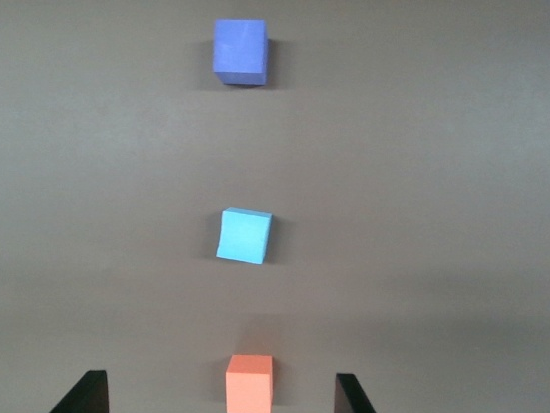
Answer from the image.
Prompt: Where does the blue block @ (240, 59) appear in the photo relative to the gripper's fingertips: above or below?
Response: above

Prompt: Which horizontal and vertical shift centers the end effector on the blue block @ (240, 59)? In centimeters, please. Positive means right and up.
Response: +0.2, +24.3

